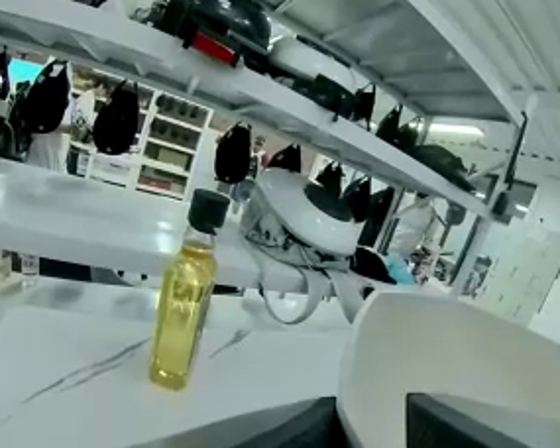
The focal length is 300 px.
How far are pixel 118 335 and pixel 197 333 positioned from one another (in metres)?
0.14

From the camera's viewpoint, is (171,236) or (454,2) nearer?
(171,236)

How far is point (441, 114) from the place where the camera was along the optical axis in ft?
4.57

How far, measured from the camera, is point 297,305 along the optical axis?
88.8 centimetres

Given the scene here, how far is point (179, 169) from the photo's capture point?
4875 millimetres

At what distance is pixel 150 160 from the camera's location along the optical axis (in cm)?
468.2

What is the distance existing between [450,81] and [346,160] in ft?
1.85

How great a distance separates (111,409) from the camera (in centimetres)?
24.6

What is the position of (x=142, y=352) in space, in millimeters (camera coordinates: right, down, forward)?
(-168, 145, 334)

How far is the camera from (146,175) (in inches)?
185.65

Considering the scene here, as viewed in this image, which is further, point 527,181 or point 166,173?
point 166,173

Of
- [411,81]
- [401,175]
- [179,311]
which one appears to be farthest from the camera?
[411,81]

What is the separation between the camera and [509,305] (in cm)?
286.4

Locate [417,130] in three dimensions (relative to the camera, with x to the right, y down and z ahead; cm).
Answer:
(73.6, -54.1, 150.8)

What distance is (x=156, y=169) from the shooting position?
4.74 m

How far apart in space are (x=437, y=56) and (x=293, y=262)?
858 mm

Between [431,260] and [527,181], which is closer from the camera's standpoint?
[431,260]

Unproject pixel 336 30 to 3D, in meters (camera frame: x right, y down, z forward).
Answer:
(0.182, -0.758, 1.058)

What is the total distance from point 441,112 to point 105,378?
1.66 metres

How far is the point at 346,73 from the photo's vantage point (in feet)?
2.52

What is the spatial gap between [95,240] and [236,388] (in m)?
0.46

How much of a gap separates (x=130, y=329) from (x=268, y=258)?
52.5 centimetres

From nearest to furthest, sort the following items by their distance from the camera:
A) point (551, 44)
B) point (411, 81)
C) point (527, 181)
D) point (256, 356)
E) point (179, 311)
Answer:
point (179, 311) → point (256, 356) → point (411, 81) → point (551, 44) → point (527, 181)
